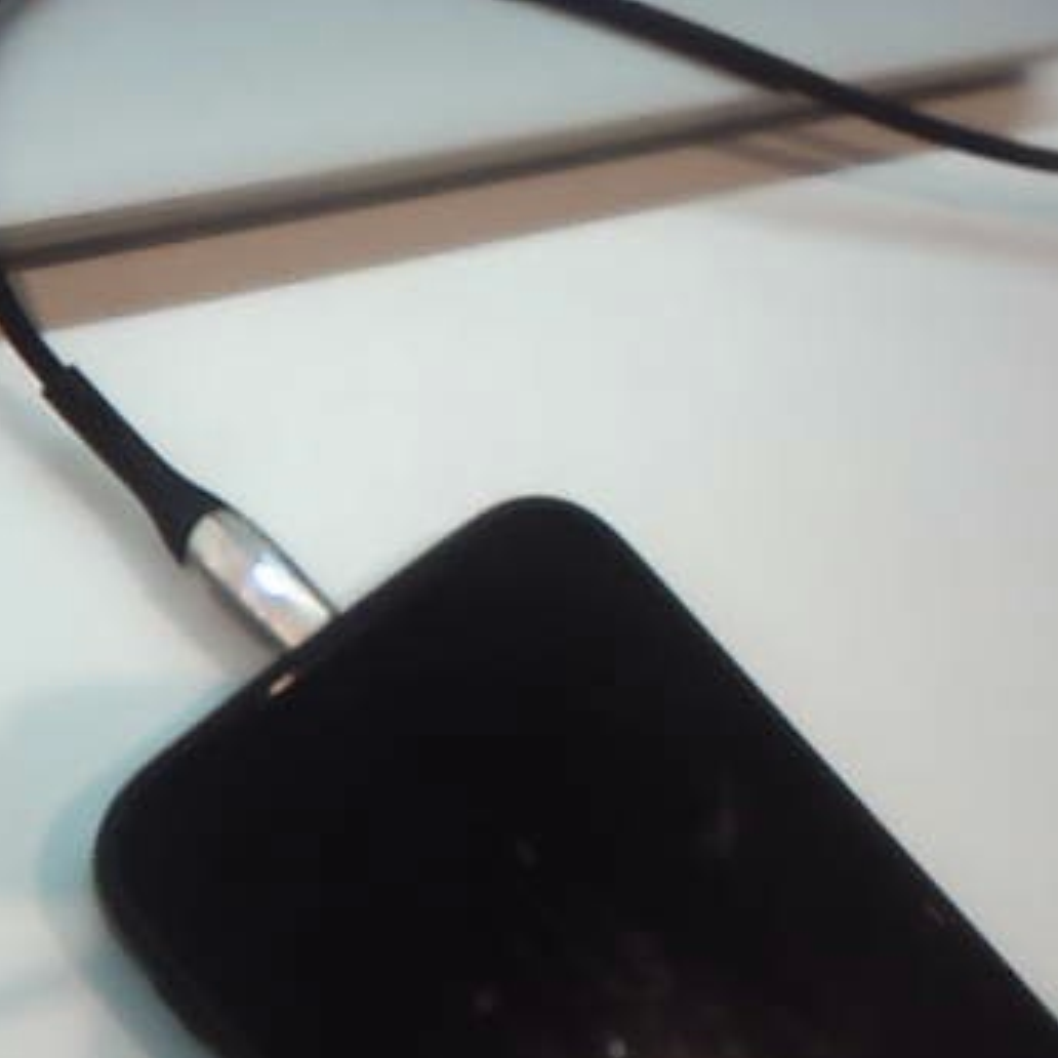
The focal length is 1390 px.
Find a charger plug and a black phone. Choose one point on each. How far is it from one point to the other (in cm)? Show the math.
Charger plug: pixel (253, 585), depth ≈ 16.4 cm
Black phone: pixel (708, 1047), depth ≈ 16.1 cm
Difference across the image ≈ 7.5 cm
Depth difference = 16.4 - 16.1 = 0.3 cm
Distance = sqrt(difference across the image^2 + depth difference^2) = sqrt(7.5^2 + 0.3^2) = 7.5 cm
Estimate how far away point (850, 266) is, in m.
0.21
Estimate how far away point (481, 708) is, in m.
0.16
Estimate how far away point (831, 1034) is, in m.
0.17
